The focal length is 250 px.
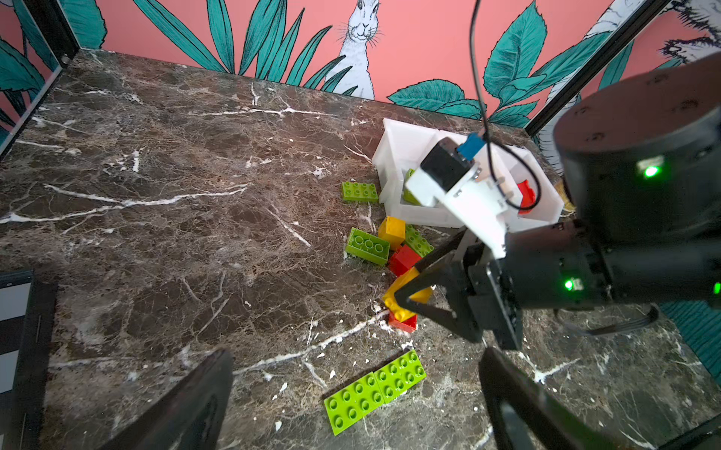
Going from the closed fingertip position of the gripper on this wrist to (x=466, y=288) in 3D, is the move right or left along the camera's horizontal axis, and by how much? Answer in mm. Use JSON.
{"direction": "right", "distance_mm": 86}

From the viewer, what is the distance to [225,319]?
292 mm

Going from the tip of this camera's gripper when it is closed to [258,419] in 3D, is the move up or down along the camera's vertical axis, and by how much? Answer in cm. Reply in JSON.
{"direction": "down", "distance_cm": 14.0}

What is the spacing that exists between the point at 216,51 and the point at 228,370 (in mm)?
613

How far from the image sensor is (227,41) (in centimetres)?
51.1

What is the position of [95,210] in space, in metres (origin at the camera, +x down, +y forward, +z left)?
(-0.006, 0.312, 0.317)

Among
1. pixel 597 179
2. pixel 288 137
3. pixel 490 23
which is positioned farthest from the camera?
pixel 490 23

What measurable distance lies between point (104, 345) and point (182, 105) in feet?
1.192

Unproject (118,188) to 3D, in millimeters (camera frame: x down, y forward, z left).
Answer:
(-34, 335, 310)

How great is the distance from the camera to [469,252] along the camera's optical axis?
8.02 inches

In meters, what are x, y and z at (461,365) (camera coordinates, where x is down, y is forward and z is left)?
(0.190, 0.345, -0.147)

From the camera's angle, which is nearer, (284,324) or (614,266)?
(614,266)

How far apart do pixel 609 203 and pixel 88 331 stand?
0.425 metres

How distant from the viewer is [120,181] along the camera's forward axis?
341 millimetres

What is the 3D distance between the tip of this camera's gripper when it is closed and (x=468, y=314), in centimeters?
13.7

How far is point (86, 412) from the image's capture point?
22.3 cm

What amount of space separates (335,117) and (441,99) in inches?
13.97

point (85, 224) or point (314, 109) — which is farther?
point (314, 109)

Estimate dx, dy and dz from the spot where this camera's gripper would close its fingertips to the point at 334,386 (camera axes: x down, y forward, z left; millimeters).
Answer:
(130, 195, 21)

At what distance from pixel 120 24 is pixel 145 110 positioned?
0.617ft

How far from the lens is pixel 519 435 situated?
79 millimetres

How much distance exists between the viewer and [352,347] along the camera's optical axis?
0.316m

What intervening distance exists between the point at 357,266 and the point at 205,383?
0.306m

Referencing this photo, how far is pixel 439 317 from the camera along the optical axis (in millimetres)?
224

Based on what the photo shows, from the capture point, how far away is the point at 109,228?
1.005 ft

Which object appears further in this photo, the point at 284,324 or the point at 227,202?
the point at 227,202

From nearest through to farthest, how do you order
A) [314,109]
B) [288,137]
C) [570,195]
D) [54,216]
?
[570,195] → [54,216] → [288,137] → [314,109]
